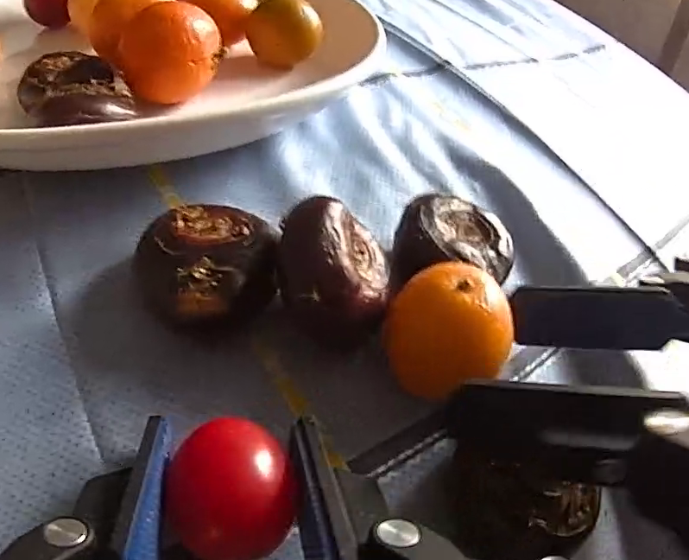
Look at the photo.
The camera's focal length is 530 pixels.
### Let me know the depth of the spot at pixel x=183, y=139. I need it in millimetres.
159 millimetres

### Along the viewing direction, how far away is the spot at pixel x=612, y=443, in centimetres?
8.8 centimetres

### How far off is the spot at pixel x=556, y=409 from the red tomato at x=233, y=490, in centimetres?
6.5 centimetres

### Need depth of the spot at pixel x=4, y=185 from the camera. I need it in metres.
0.171 metres

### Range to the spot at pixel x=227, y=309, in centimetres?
13.2 centimetres

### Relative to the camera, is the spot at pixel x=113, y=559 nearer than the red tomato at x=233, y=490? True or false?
True

